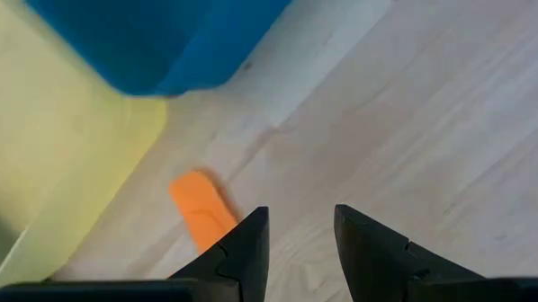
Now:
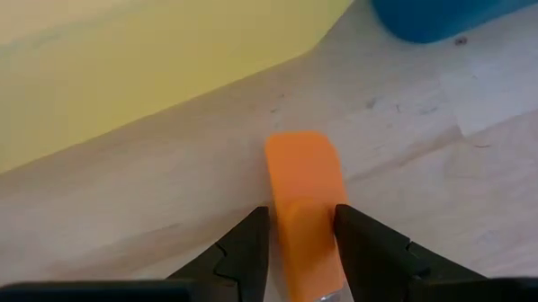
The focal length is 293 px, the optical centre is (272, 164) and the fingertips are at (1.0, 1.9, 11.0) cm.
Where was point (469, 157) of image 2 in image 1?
[284, 141]
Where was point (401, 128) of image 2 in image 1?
[236, 142]
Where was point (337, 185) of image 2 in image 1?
[213, 198]
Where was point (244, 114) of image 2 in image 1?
[155, 174]
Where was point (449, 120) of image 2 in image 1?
[262, 123]
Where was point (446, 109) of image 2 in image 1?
[257, 117]
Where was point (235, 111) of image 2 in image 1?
[150, 174]
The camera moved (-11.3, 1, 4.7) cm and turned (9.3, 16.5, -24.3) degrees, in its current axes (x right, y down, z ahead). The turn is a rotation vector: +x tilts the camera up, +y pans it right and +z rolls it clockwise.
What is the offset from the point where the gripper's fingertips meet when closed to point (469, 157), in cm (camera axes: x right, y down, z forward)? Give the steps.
Match in image 1: (284, 141)
Lens distortion: small
Corrected for the turn = (284, 141) rotated by (-9.3, -16.5, 24.3) degrees = (199, 177)
Parallax in x = 199 - 469 = -270 px
Pixels from centre = 199 - 272 = -73 px
Depth = (focal length · move right - pixels from centre · move ahead) / parallax = (293 · (-11.3) - (-73) · 4.7) / (-270) = (-3310.9 - (-343.1)) / (-270) = -2967.8 / (-270) = 11.0 cm
Right of the camera = (x - centre x) · depth / focal length = (469 - 272) · 11.0 / 293 = 7.4 cm
Down from the camera = (y - centre y) · depth / focal length = (157 - 164) · 11.0 / 293 = -0.3 cm
From the fingertips = (right, down, depth) - fingertips = (7.4, -0.3, 11.0) - (1.0, 1.9, 11.0) = (6.4, -2.2, 0.0) cm
Between the fingers? no
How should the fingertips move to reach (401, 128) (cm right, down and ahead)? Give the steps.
Match in image 1: (236, 142)
Lens distortion: small
Corrected for the turn = (236, 142) rotated by (-9.3, -16.5, 24.3) degrees = (151, 156)
Parallax in x = 151 - 401 = -250 px
Pixels from centre = 151 - 272 = -121 px
Depth = (focal length · move right - pixels from centre · move ahead) / parallax = (293 · (-11.3) - (-121) · 4.7) / (-250) = (-3310.9 - (-568.7)) / (-250) = -2742.2 / (-250) = 11.0 cm
Right of the camera = (x - centre x) · depth / focal length = (401 - 272) · 11.0 / 293 = 4.8 cm
Down from the camera = (y - centre y) · depth / focal length = (128 - 164) · 11.0 / 293 = -1.4 cm
From the fingertips = (right, down, depth) - fingertips = (4.8, -1.4, 11.0) - (1.0, 1.9, 11.0) = (3.8, -3.3, 0.0) cm
Between the fingers? no
